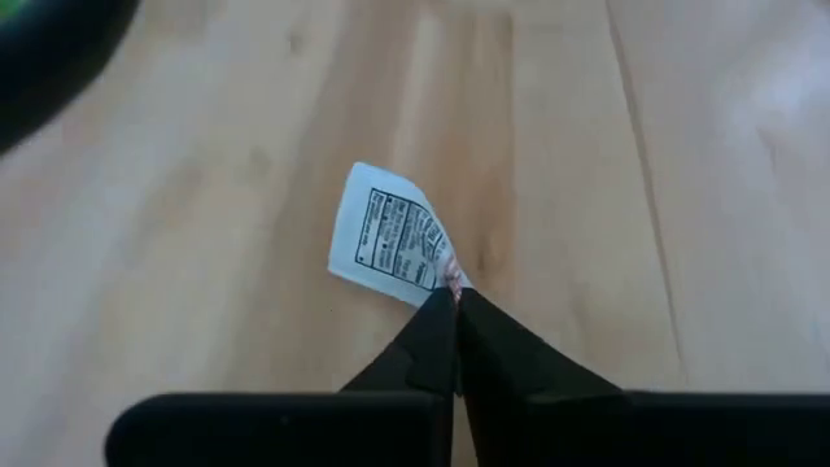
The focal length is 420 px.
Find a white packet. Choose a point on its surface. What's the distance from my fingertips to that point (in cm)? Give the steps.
Where the fingertips would meet: at (456, 311), depth ≈ 11.0 cm
White packet: at (391, 254), depth ≈ 12.1 cm
Forward = object depth − fingertip depth = 12.1 − 11.0 = 1.1 cm
Right of the fingertips ≈ -1.8 cm
Down from the fingertips ≈ -1.4 cm
Total distance = √(forward² + right² + down²) = √(1.1² + (-1.8)² + (-1.4)²) = 2.5 cm
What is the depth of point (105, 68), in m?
0.189
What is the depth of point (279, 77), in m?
0.177
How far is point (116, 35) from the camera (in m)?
0.203
